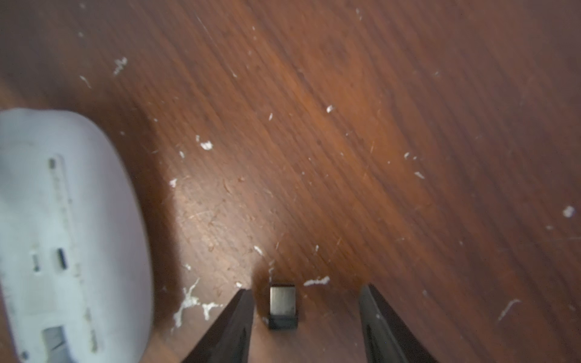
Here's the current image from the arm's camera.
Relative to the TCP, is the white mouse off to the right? no
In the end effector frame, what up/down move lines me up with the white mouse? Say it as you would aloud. up by three centimetres
